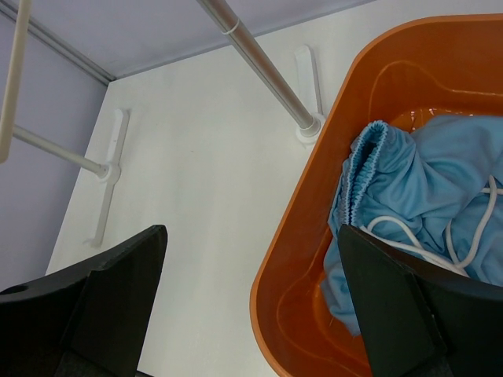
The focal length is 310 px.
Along where the gripper points, the separation between its tips and the white drawstring at pixel (460, 266) is 57 mm.
The lateral offset of the white drawstring at pixel (460, 266) from the gripper fingertips is 208 mm right.
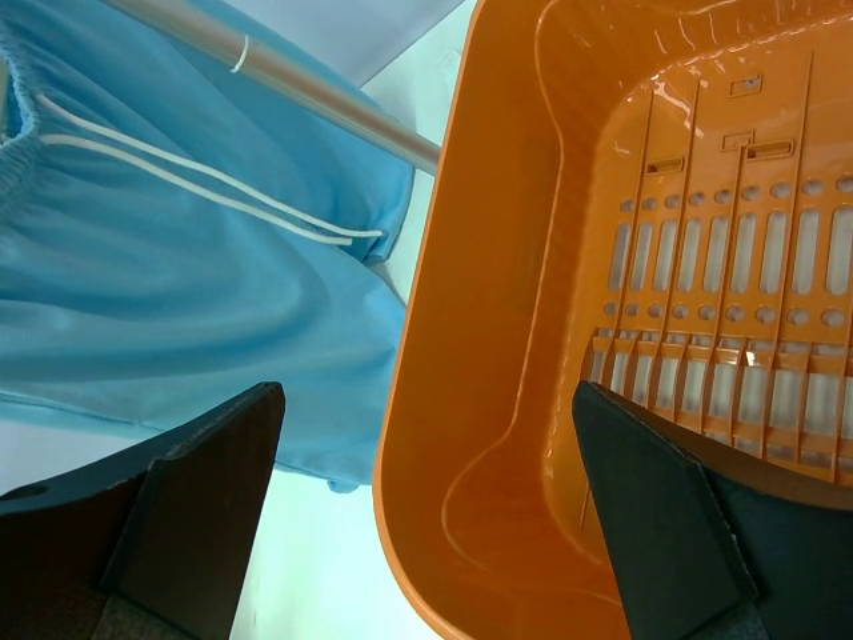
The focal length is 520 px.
Along where the gripper points, the separation between its tips and the white drawstring at pixel (55, 139) is 247 mm.
The lateral offset of the white drawstring at pixel (55, 139) from the gripper fingertips is 256 mm left.
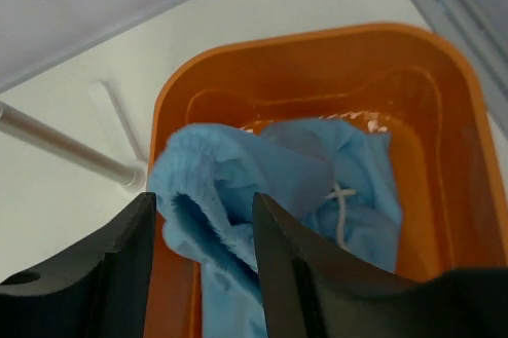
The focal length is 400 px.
Along where the gripper points, the separation between its tips and the white drawstring at pixel (339, 193) is 157 mm.
The lateral offset of the white drawstring at pixel (339, 193) from the gripper fingertips is 141 mm right.
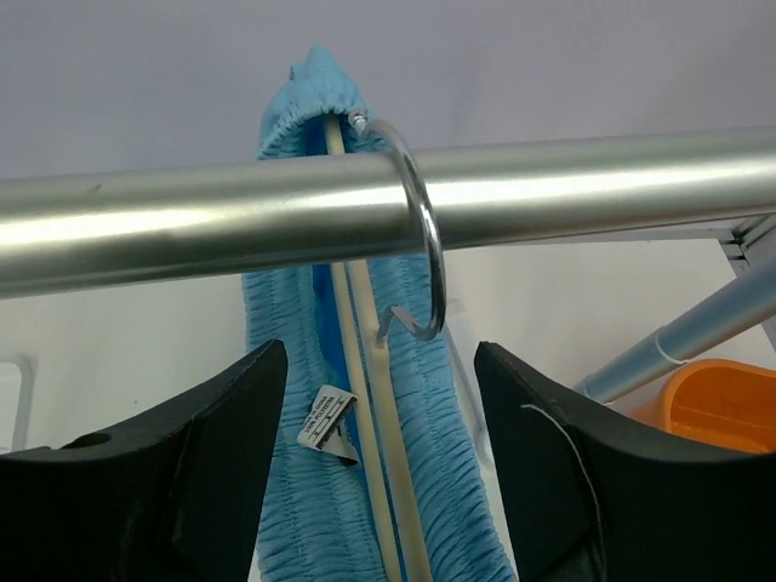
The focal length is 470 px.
The lateral offset of the metal hook at pixel (403, 157) from the gripper fingertips is 4 mm right.
